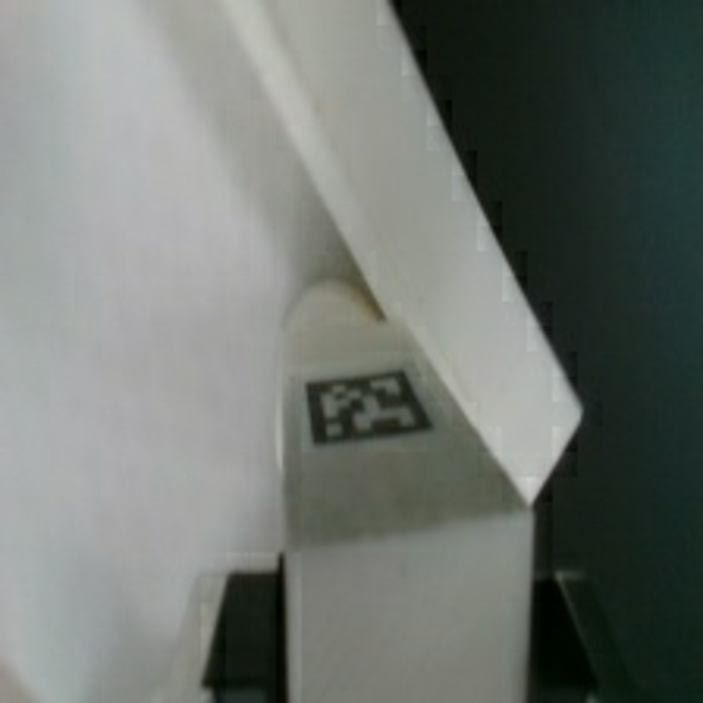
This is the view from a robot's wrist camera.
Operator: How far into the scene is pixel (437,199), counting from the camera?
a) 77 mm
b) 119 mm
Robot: b
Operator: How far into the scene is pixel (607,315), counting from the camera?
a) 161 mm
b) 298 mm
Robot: a
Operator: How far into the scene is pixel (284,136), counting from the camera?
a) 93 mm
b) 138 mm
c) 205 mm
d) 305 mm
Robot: b
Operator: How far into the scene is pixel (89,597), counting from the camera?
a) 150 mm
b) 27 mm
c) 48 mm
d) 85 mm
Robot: a
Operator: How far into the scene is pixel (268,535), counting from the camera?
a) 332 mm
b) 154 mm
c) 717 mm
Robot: b
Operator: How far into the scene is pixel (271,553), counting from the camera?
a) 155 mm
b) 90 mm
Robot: a
